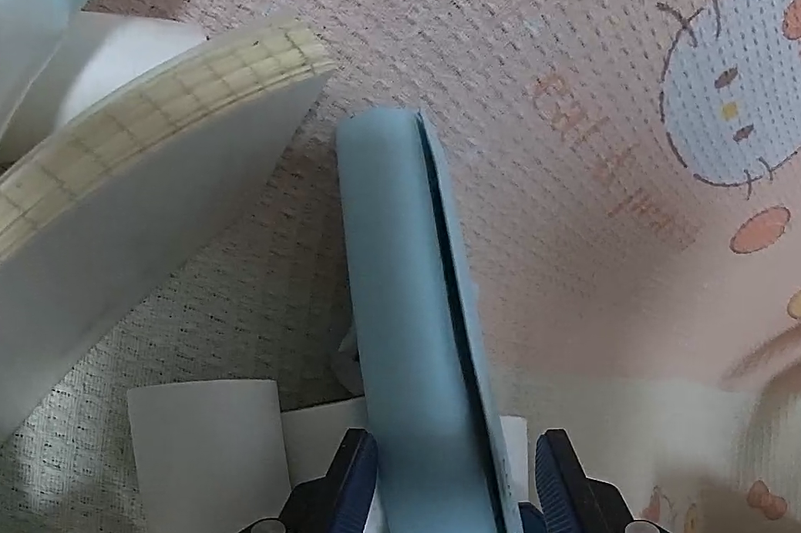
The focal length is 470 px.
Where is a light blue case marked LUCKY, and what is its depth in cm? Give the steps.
Pixel: (433, 418)
Edges: (361, 366), (482, 342)
Span in pixels = √((482 - 361)² + (366 - 342)²) = 123 px
Actual span ≈ 3.4 cm
Depth = focal length × actual span / span in pixels = 470 × 3.4 / 123 = 13.0 cm
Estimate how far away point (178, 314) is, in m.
0.133
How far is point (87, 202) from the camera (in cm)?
6.2
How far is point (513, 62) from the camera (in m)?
0.162
